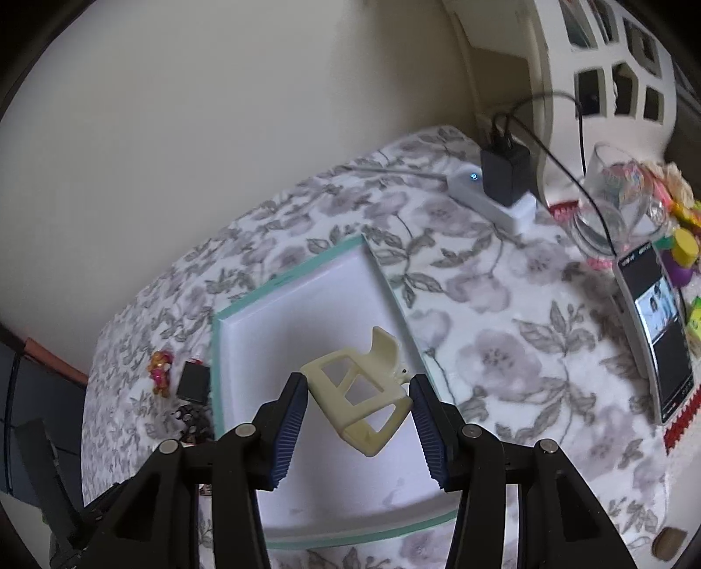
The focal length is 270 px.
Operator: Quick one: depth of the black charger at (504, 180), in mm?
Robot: 217 mm
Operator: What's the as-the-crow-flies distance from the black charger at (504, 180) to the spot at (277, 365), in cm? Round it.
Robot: 31 cm
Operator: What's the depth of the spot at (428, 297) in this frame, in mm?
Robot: 266 mm
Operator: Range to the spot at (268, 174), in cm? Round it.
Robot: 47 cm
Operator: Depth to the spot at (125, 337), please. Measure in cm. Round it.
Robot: 52 cm
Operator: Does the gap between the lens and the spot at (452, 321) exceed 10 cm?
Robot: yes
